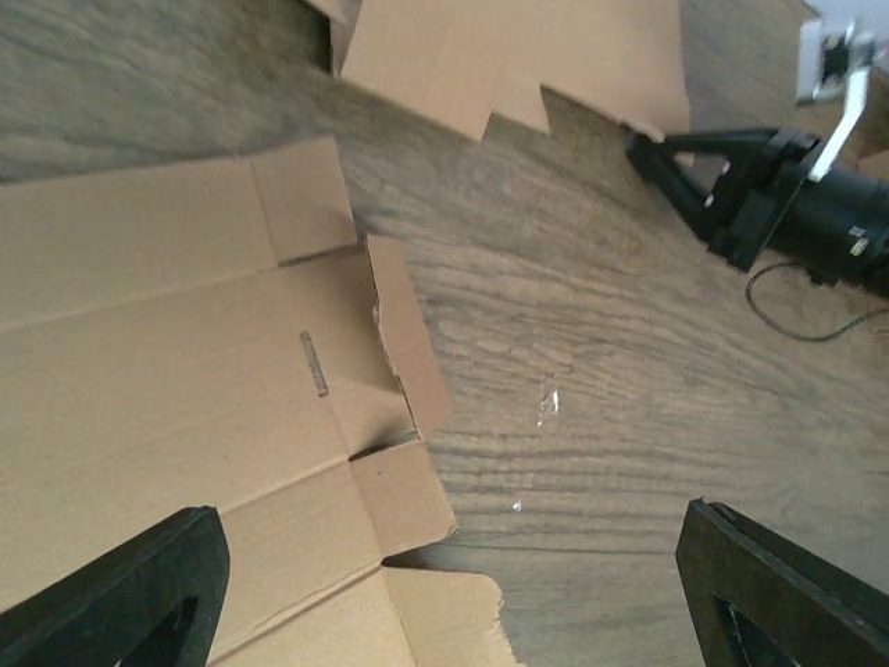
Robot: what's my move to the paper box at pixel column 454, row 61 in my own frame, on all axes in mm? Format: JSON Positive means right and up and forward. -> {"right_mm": 2, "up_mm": 83, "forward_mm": 229}
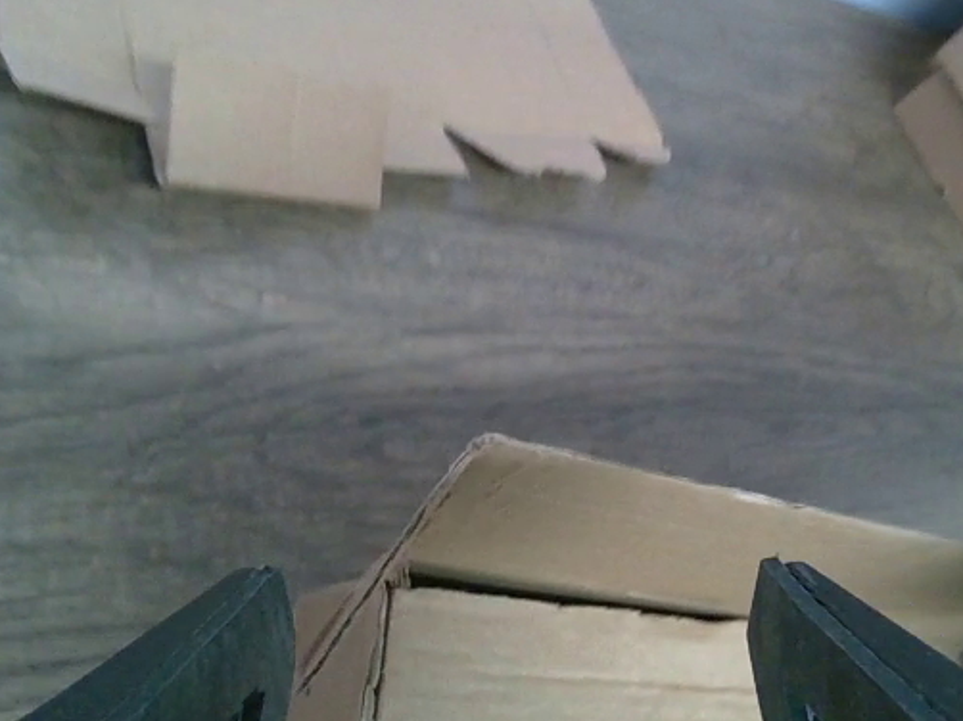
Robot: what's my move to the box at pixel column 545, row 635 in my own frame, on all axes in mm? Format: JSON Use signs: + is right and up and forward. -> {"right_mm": 6, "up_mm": -70, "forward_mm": 62}
